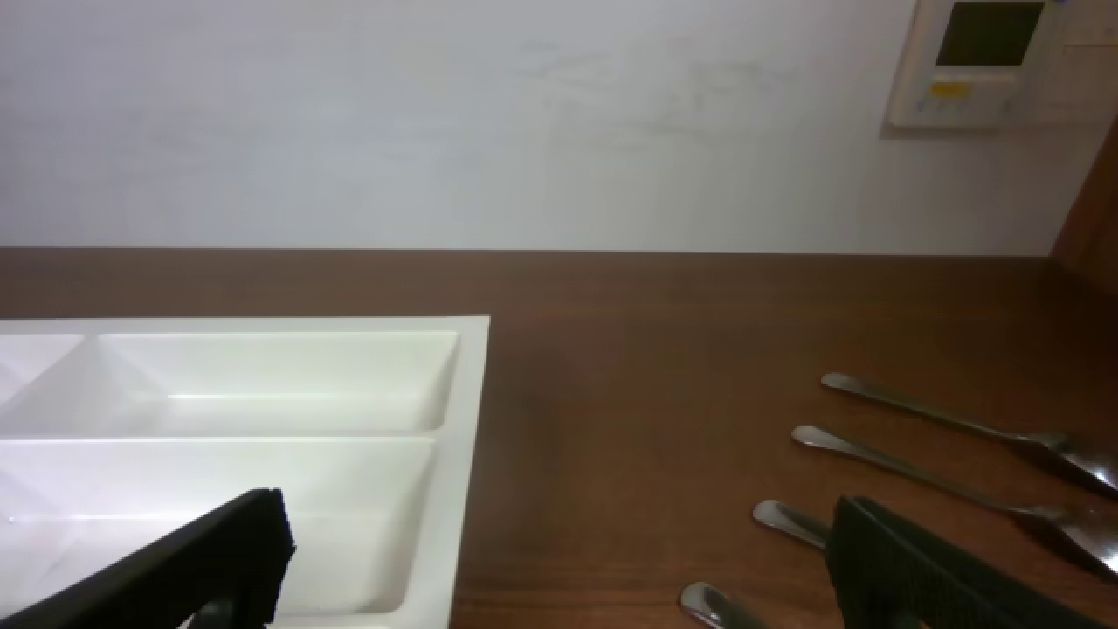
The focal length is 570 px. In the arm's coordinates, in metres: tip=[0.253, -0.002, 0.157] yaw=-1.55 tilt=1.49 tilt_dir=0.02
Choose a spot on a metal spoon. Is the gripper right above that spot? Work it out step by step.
Metal spoon: pixel (711, 603)
Spot straight below the gripper: below the image
Offset right in the image ≈ 0.073 m
Offset up in the image ≈ 0.097 m
Image right, in the arm's axes = (cos(yaw), sin(yaw)) = (cos(-1.55), sin(-1.55)) = (0.021, -1.000)
Image up, in the arm's axes = (-sin(yaw), cos(yaw)) = (1.000, 0.021)
Move = offset right × image right + offset up × image up = 0.073 × (0.021, -1.000) + 0.097 × (1.000, 0.021) = (0.099, -0.071) m
New position = tip + move = (0.253, -0.002) + (0.099, -0.071) = (0.352, -0.073) m
Distance to move = √(0.099² + (-0.071)²) = 0.122 m
Lined up (within 0.02 m)? 0.122 ≥ 0.02, so no
